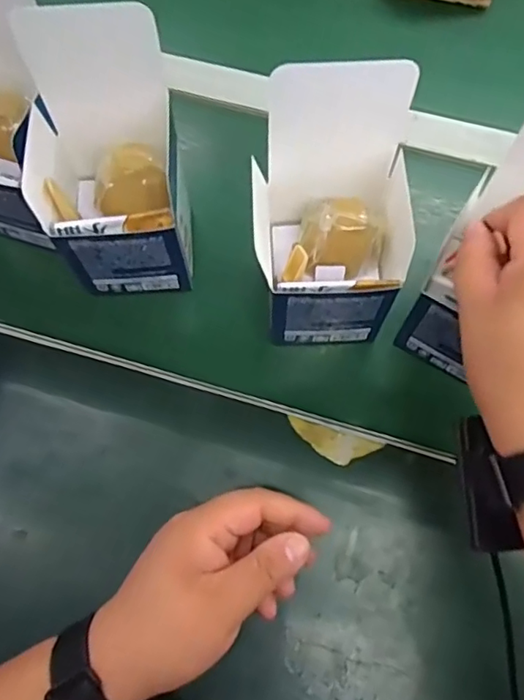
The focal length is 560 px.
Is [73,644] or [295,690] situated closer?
[73,644]

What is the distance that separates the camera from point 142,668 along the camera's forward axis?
29.0cm

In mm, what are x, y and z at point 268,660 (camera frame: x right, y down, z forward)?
(4, 197, 359)

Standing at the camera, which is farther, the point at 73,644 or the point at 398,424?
the point at 398,424

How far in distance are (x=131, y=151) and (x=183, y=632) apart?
297mm

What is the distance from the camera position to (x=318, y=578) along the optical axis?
1.243 feet

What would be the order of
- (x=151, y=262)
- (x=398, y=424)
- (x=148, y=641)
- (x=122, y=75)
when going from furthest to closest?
(x=398, y=424)
(x=151, y=262)
(x=122, y=75)
(x=148, y=641)

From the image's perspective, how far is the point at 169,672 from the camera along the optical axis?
11.55 inches

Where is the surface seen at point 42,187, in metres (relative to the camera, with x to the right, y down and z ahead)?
(-0.139, -0.103, 0.358)

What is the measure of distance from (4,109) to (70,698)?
14.88 inches

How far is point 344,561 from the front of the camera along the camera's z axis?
1.255 ft

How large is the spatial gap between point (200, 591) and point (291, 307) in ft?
0.588

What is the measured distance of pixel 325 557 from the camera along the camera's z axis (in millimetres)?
384

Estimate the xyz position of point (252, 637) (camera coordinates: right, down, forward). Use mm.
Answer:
(-6, 184, 363)

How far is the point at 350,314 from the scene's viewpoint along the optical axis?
0.377m

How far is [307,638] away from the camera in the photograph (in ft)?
1.197

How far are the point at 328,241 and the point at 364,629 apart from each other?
0.254 meters

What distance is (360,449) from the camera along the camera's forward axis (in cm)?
40.2

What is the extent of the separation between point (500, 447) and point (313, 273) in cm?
17.5

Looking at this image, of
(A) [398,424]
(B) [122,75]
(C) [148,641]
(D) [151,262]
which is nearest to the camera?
(C) [148,641]

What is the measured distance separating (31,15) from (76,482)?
28.9 cm

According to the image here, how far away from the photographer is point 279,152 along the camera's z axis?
353mm

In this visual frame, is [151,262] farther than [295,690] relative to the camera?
Yes
